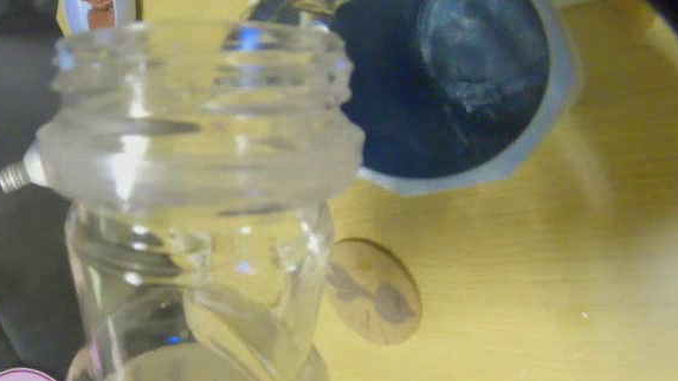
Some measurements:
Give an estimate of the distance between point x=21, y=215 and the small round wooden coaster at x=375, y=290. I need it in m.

0.603 metres

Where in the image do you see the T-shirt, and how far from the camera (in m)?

no T-shirt visible

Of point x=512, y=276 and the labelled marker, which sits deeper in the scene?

labelled marker not found

